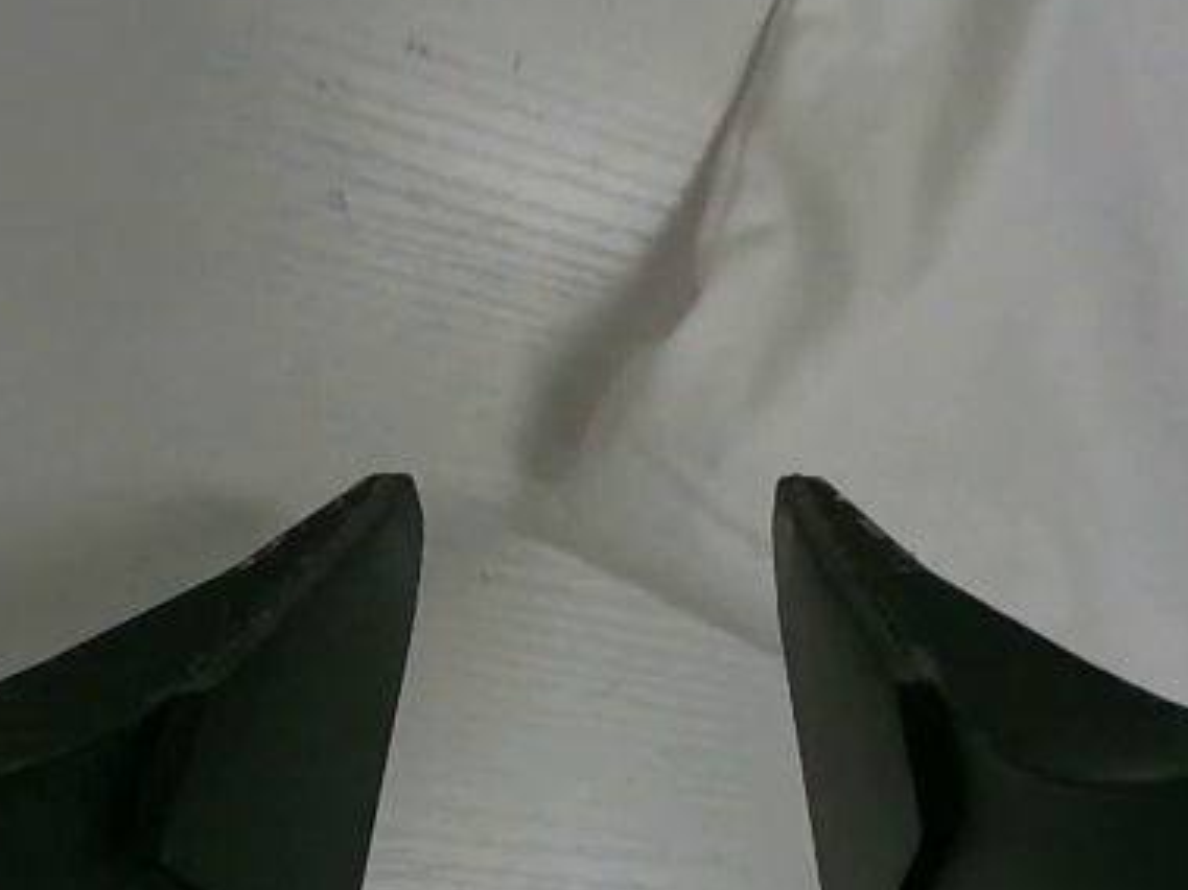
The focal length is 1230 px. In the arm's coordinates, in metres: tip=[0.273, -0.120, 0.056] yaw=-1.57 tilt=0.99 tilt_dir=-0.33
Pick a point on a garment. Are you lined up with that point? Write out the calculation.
Garment: pixel (1170, 224)
Going straight down, the gripper lands at: (474, 483)
Offset right in the image ≈ 0.146 m
Offset up in the image ≈ 0.049 m
Image right, in the arm's axes = (cos(yaw), sin(yaw)) = (cos(-1.57), sin(-1.57)) = (0.001, -1.000)
Image up, in the arm's axes = (-sin(yaw), cos(yaw)) = (1.000, 0.001)
Move = offset right * image right + offset up * image up = 0.146 * (0.001, -1.000) + 0.049 * (1.000, 0.001) = (0.049, -0.146) m
New position = tip + move = (0.273, -0.120) + (0.049, -0.146) = (0.322, -0.266) m
Length of the move = sqrt(0.049^2 + (-0.146)^2) = 0.154 m
Lined up (within 0.02 m)? 0.154 >= 0.02, so no
